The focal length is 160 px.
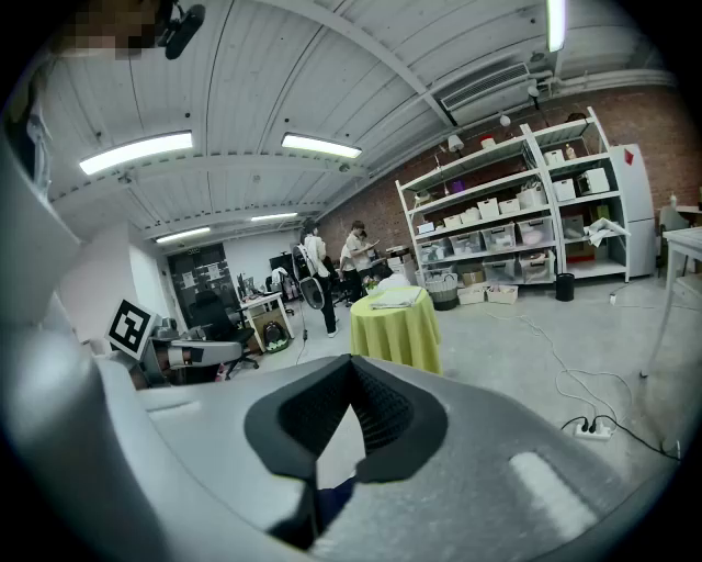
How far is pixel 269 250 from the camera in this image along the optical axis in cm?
508.3

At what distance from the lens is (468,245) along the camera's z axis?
1956mm

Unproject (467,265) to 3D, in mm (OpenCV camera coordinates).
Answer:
(1896, -141, 2346)

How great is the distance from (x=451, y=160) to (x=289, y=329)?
3.766m

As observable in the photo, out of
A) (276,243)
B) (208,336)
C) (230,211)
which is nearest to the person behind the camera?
(208,336)

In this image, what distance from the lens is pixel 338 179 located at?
11.781 feet

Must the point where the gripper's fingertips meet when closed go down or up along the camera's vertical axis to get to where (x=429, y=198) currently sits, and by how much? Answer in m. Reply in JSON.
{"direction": "up", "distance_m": 1.192}

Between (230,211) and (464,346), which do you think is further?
(230,211)

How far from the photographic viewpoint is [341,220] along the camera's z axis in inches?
177.32

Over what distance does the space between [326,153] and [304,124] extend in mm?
841

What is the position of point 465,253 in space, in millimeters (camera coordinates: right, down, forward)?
(1601, -289, 2021)

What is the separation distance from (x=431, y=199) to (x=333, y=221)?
3.072 m

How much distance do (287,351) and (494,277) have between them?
2871mm

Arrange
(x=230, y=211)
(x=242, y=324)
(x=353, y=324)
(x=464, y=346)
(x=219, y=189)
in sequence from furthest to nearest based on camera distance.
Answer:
1. (x=230, y=211)
2. (x=219, y=189)
3. (x=242, y=324)
4. (x=464, y=346)
5. (x=353, y=324)

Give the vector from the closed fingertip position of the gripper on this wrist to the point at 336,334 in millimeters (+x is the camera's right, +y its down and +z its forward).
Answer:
(-183, 788, 2127)

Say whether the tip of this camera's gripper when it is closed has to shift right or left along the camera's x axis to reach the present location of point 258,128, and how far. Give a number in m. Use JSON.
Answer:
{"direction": "left", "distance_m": 1.128}

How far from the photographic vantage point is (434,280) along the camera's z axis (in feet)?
6.975

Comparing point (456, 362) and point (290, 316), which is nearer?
point (456, 362)

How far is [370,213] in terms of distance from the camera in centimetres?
376.2

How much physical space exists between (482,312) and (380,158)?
3388mm

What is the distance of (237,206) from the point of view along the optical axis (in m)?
3.250

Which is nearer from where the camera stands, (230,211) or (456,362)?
(456,362)

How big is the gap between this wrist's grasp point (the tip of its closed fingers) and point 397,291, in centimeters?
105.3

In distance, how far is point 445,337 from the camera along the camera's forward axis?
1.420m

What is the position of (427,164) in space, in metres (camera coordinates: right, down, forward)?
(1.387, -1.968, 2.507)

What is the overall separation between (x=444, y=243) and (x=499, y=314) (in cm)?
124.9

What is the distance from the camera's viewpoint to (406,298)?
88.1 centimetres
